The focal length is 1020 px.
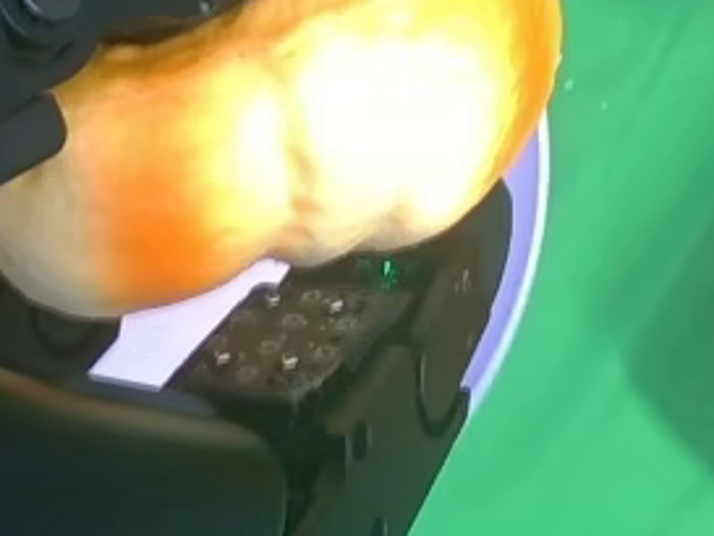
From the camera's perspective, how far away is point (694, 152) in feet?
0.942

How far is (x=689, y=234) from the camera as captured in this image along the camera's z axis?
0.299 m

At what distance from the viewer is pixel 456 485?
11.82 inches

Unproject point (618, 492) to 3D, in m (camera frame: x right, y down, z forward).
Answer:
(0.083, 0.072, 0.334)

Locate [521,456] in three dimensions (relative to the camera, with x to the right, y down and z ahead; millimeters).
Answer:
(48, 56, 308)

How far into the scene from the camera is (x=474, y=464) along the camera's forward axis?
300 mm

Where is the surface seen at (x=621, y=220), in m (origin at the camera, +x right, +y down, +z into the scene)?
(0.073, -0.013, 0.286)

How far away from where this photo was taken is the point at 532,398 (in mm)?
299

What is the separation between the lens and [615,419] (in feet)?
1.046

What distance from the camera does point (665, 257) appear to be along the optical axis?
299 mm

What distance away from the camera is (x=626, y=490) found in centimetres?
33.5

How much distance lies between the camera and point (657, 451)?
1.092 ft
